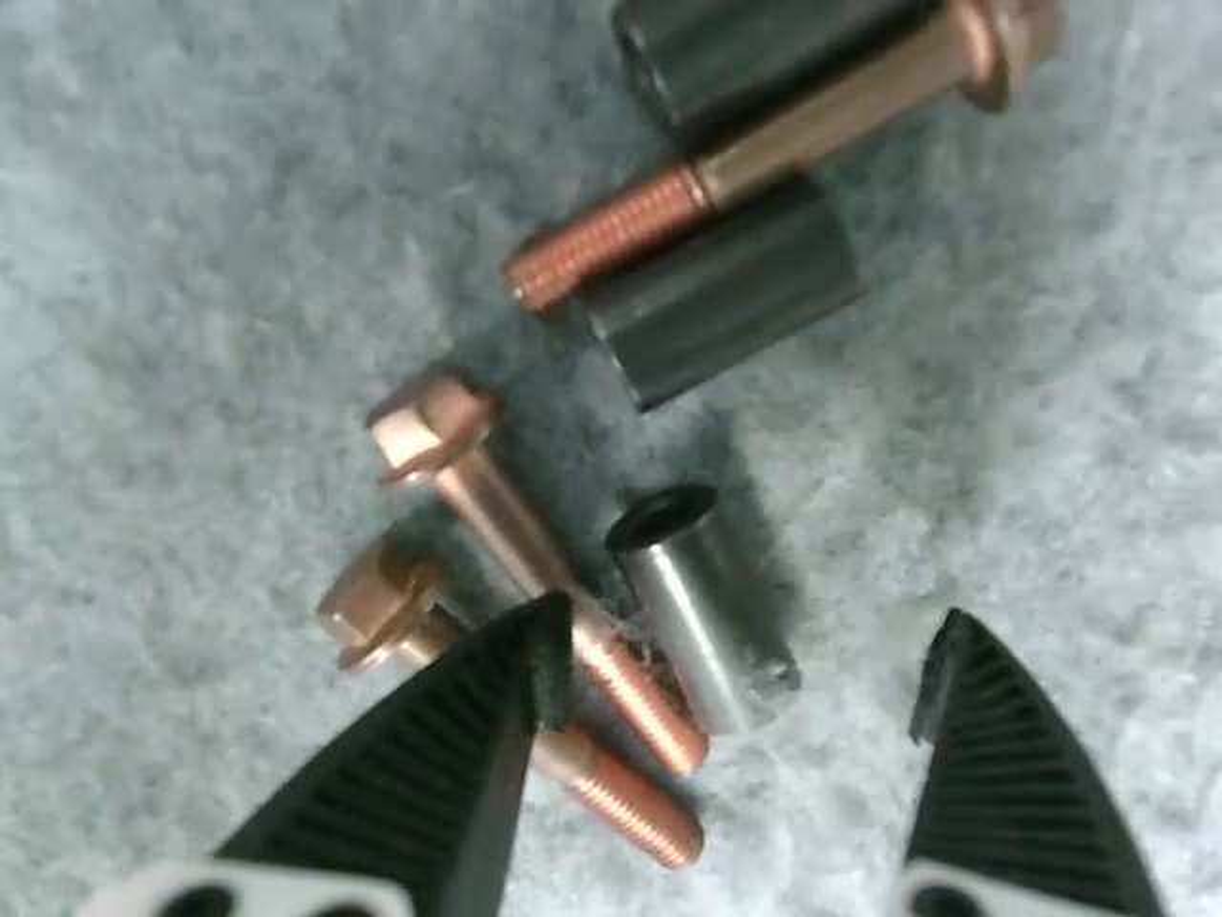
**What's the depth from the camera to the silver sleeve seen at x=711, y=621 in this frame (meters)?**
0.121 m

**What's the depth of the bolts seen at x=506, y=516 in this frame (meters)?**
0.122 m

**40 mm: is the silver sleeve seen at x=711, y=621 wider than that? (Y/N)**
N

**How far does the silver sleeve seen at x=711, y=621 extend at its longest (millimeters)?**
38 mm

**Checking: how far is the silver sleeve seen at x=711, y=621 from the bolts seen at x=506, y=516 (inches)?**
1.3 in

